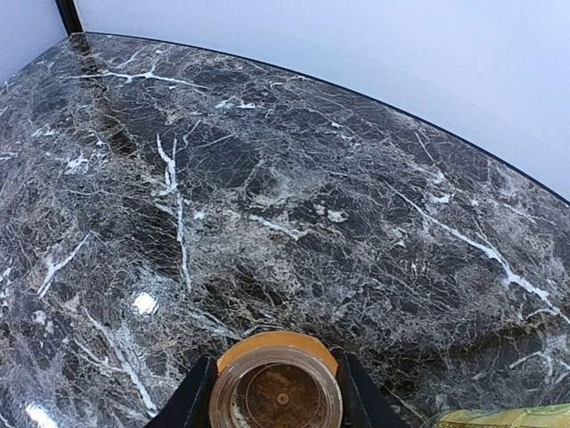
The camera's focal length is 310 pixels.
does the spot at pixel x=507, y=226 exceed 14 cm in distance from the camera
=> Yes.
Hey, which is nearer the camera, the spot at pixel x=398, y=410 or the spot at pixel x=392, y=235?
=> The spot at pixel x=398, y=410.
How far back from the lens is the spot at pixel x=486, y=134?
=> 30.0 cm.
